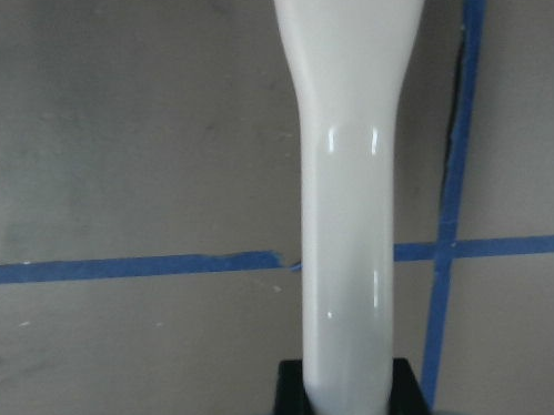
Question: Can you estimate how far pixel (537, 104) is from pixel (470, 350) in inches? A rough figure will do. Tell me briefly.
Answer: Just about 5 in.

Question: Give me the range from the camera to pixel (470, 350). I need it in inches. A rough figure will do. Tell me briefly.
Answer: 11 in or so.

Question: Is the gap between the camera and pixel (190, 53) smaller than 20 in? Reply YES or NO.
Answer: YES

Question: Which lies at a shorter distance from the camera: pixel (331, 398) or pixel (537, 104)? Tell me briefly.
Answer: Pixel (331, 398) sits closer.

